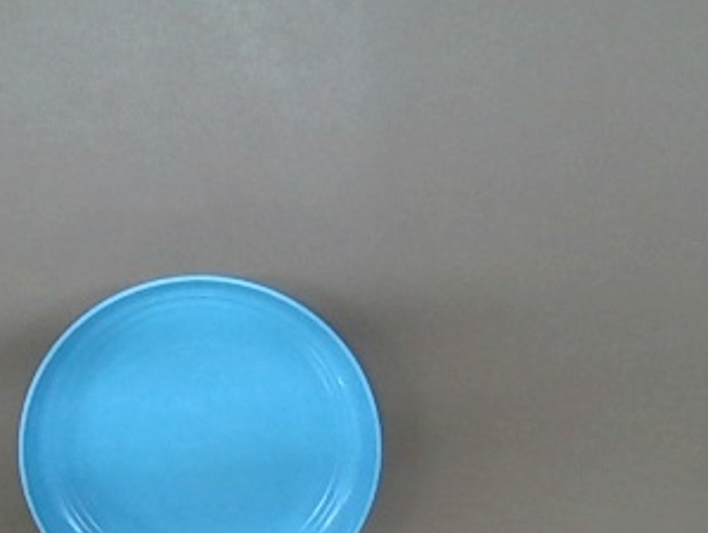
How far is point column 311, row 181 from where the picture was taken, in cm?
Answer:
50.5 centimeters.
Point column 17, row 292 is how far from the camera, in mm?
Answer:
The camera is 484 millimeters from point column 17, row 292.
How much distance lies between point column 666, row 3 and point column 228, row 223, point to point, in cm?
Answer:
approx 25.4 centimeters
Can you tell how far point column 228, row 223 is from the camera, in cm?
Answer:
It's 50.0 centimeters away.
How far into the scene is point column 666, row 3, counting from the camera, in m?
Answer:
Approximately 0.526 meters.
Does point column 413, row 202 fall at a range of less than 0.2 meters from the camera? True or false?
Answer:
False
